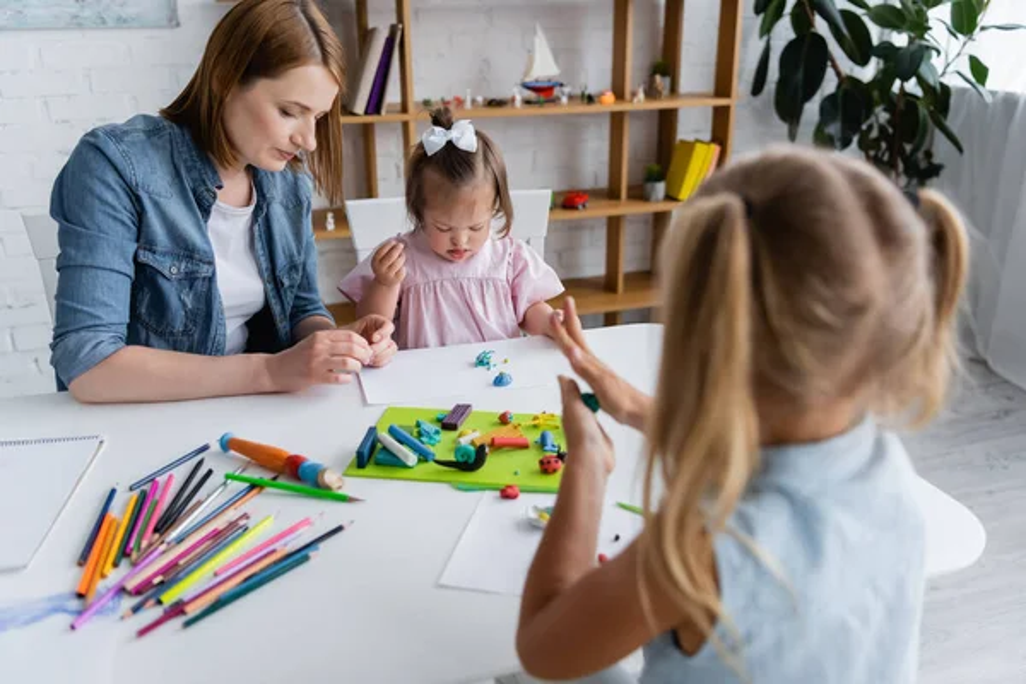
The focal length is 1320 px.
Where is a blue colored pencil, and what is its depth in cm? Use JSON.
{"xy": [247, 589], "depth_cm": 137.3}
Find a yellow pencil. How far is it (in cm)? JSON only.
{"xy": [212, 563], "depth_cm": 141.3}
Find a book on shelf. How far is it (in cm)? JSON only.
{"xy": [375, 70], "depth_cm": 313.0}
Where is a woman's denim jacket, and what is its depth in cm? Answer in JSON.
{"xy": [166, 250], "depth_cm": 187.1}
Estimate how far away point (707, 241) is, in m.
1.13
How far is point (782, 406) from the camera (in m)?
1.19
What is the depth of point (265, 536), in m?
1.46
